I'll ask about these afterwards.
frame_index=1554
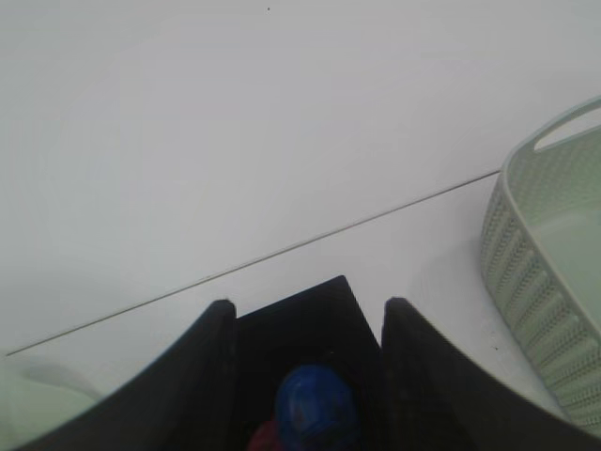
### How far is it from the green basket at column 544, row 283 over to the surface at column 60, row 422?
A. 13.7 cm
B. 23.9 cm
B.

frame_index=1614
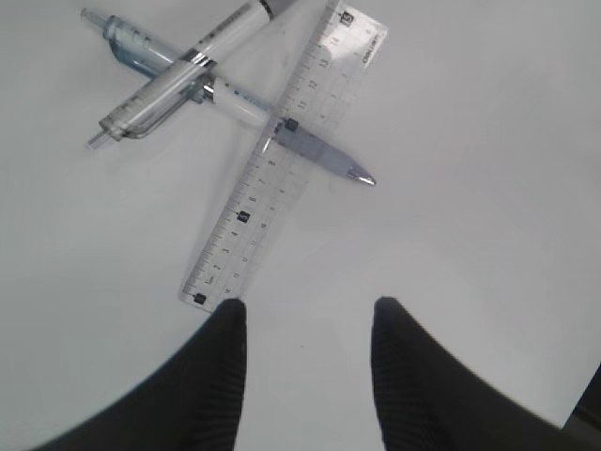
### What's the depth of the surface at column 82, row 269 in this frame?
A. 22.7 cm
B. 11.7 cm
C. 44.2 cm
A.

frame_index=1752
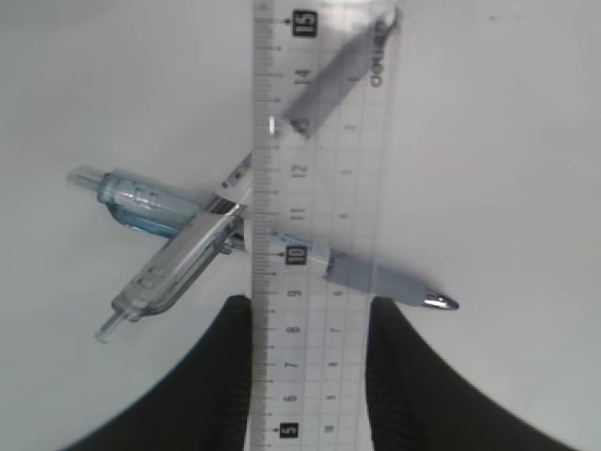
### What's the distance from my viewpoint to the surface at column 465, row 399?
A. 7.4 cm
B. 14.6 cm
A.

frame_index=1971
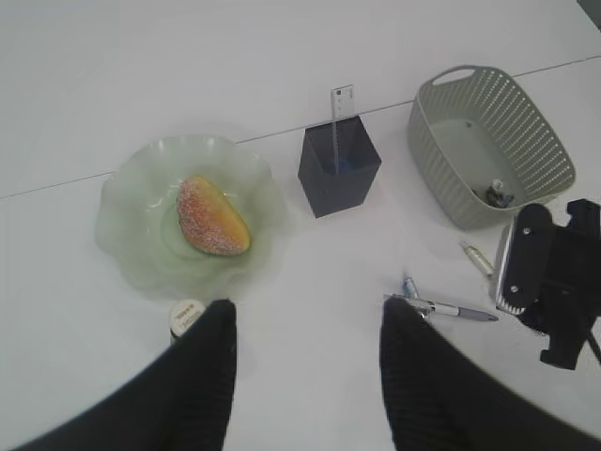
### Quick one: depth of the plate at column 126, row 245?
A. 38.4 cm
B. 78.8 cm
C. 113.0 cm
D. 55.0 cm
D.

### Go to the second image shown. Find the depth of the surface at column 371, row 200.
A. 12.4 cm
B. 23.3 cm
B.

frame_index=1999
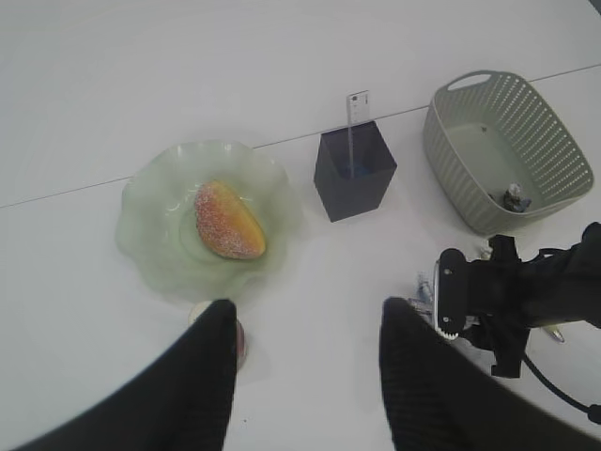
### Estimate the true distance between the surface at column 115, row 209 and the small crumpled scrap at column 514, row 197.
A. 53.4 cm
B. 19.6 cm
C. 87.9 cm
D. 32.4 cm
A.

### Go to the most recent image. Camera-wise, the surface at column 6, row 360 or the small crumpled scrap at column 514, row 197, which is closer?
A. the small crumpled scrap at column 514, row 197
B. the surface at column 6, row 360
B.

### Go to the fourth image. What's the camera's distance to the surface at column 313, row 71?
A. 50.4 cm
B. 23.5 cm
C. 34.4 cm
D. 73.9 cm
D.

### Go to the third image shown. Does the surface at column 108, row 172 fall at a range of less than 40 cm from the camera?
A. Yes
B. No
A.

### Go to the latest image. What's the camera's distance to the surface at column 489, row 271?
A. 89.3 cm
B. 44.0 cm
B.

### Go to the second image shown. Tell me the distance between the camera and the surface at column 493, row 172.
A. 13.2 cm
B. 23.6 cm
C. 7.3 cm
B.

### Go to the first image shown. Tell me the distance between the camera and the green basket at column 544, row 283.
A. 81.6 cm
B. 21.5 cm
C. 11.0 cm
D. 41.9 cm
B.

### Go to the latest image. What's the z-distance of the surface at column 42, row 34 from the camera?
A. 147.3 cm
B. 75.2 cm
B.

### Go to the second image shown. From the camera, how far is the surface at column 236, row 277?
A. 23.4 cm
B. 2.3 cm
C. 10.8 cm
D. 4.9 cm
A.

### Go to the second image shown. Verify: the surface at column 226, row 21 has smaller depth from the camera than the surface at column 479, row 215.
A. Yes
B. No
A.

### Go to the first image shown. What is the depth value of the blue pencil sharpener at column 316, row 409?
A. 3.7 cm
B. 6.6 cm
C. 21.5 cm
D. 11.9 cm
C.

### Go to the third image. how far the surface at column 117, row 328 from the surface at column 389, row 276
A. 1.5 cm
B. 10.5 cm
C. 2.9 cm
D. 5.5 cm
B.

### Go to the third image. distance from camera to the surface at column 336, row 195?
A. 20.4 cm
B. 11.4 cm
B.

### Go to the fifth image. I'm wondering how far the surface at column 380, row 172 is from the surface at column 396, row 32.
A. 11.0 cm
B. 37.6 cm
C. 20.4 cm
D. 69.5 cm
B.

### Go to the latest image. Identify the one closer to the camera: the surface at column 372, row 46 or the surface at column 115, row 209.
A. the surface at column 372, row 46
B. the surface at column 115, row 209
B.

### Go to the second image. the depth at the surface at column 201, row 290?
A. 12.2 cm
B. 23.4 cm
B.

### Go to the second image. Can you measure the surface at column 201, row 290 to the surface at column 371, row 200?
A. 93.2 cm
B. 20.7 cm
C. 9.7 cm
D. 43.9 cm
C.

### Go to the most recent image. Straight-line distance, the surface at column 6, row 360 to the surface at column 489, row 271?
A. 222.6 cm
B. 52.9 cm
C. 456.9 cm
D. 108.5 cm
B.

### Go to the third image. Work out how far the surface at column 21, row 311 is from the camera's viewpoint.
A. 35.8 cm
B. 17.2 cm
B.

